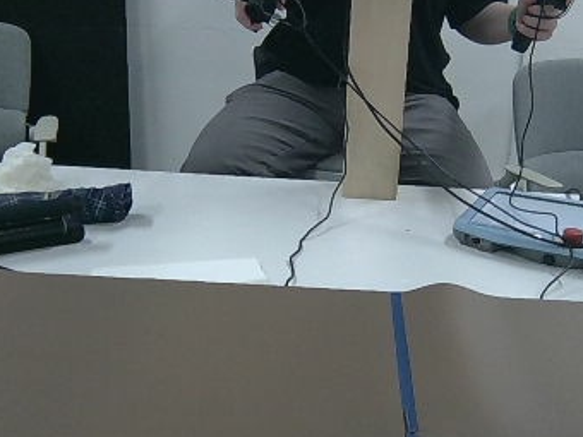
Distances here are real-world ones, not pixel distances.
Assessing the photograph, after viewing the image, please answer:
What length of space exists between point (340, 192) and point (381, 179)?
80 mm

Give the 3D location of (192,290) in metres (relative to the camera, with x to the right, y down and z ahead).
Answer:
(-0.090, 0.066, 0.740)

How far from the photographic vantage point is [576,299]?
0.987 meters

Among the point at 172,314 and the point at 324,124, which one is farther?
the point at 324,124

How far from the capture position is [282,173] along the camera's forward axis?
1.537m

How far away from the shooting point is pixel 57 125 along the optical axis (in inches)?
90.70

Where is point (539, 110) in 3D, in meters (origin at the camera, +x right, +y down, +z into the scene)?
(0.667, -0.291, 2.116)

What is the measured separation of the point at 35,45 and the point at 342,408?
2160 millimetres

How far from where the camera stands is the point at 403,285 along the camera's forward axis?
1.017 m

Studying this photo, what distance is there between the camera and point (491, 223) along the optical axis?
1.154 m

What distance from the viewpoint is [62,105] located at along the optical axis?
251.3cm

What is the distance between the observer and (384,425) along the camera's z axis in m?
0.540

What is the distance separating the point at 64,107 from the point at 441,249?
1.696 meters

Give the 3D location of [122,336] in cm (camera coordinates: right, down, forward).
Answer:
(-13.7, 9.6, 65.6)

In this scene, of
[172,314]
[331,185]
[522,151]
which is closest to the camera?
[172,314]

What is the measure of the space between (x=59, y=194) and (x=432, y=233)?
542 millimetres

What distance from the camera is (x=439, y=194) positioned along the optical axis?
137.9cm

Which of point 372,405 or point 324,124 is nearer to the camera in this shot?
point 372,405

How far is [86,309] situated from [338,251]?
48.3 cm

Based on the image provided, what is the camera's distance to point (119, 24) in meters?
2.440

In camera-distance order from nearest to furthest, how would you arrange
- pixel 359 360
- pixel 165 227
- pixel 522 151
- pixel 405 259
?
1. pixel 359 360
2. pixel 405 259
3. pixel 165 227
4. pixel 522 151

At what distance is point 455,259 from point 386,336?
46.3 cm
